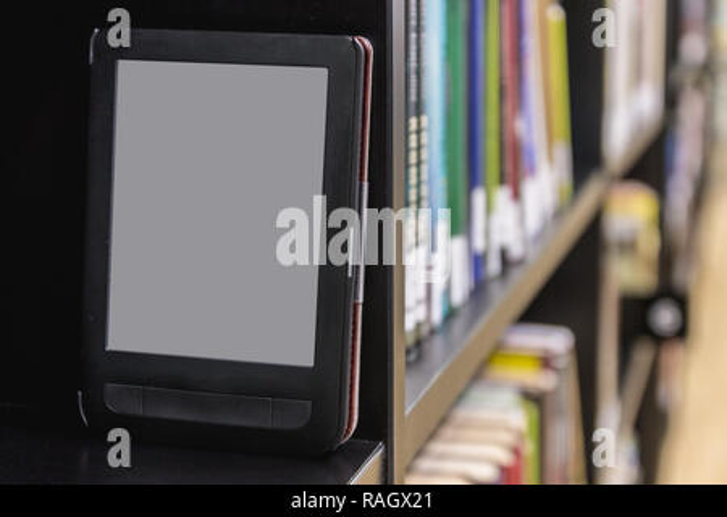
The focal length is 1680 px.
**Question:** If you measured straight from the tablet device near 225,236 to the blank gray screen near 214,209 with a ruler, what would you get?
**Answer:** 1.2 cm

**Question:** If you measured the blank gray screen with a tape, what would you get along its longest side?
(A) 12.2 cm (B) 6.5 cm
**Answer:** (A)

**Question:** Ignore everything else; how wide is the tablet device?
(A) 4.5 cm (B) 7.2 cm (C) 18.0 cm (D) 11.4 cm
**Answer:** (D)

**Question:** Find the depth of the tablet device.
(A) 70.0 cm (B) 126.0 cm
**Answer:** (A)

